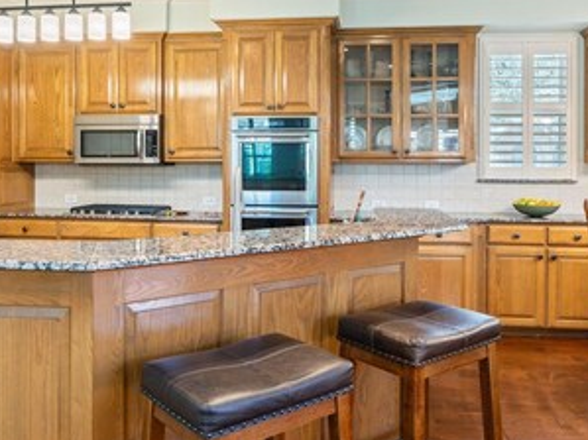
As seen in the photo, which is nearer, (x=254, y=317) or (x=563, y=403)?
(x=254, y=317)

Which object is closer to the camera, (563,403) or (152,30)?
(563,403)

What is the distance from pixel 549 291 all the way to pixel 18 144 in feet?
14.1

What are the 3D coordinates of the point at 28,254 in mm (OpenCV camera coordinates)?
(-714, 85, 1622)

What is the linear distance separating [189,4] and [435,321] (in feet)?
11.8

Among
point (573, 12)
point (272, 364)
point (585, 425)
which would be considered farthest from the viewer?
point (573, 12)

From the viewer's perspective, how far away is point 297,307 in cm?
211

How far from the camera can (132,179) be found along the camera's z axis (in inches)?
201

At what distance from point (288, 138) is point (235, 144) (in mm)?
394

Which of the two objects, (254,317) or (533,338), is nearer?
(254,317)

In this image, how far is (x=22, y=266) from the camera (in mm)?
1523

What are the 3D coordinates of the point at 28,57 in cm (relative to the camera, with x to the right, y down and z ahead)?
(-218, -134, 474)

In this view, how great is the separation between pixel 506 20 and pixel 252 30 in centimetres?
199

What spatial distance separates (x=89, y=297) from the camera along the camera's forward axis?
1.62m

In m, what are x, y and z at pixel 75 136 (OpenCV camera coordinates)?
(-1.76, -0.69, 4.73)

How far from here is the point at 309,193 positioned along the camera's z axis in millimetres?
4203

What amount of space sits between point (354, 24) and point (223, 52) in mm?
1082

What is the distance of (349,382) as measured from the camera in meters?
1.64

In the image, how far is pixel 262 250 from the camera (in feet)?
6.00

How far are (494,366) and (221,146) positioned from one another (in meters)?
3.02

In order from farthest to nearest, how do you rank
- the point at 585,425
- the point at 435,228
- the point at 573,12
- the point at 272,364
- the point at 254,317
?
1. the point at 573,12
2. the point at 585,425
3. the point at 435,228
4. the point at 254,317
5. the point at 272,364

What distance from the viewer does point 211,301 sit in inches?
74.2

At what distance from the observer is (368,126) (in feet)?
15.1
